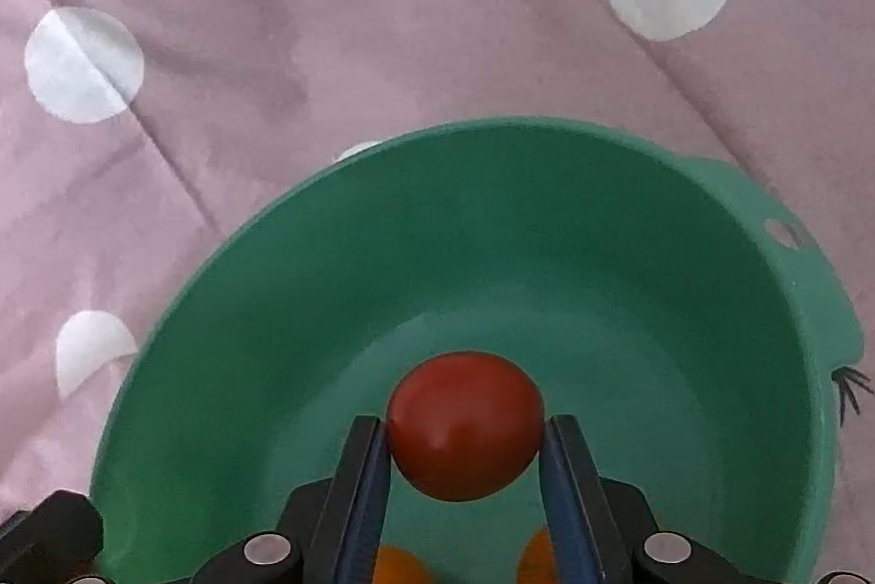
[request] I need the width of the red tomato at (465, 417). No need to be exact. Write numbers in words.
[reply] Thirty millimetres
[request] Give me the depth of the green plastic bowl. No need to be exact. Write numbers in words.
[reply] One hundred ninety-one millimetres
[request] I want to know how far the red tomato at (465, 417) is from the camera. No need to be exact. Write numbers in words.
[reply] One hundred eleven millimetres
